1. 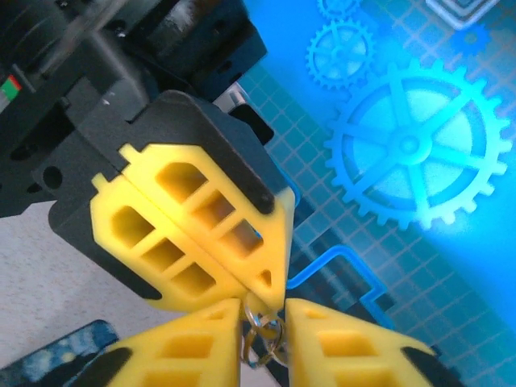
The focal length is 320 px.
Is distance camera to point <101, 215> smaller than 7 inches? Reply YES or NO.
YES
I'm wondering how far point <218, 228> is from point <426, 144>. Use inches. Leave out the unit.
21.4
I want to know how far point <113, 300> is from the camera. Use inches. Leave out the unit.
19.3
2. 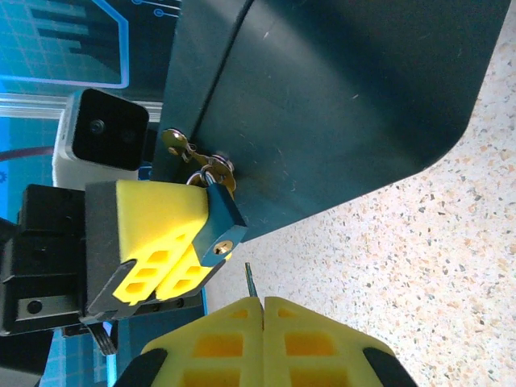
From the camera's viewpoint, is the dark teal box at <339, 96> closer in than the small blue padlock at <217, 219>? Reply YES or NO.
YES
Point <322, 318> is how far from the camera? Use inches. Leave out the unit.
3.0
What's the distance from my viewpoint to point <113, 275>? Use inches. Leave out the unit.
4.8
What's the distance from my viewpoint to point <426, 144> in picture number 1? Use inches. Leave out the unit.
20.9
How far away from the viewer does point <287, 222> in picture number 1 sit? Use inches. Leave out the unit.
3.6
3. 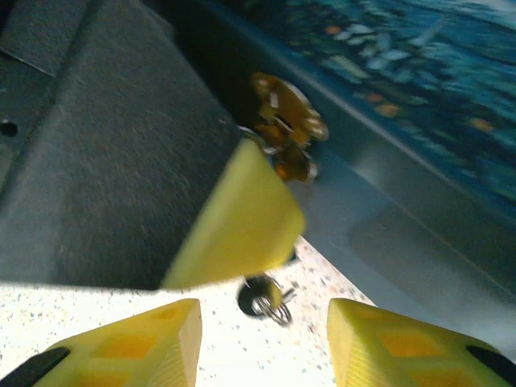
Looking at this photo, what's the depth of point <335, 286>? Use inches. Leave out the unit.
6.6
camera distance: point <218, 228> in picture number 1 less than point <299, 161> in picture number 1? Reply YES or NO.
YES
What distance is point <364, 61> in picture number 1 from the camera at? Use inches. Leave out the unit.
22.0
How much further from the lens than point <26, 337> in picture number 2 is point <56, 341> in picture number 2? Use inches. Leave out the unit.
17.4
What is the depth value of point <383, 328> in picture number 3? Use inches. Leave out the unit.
2.8
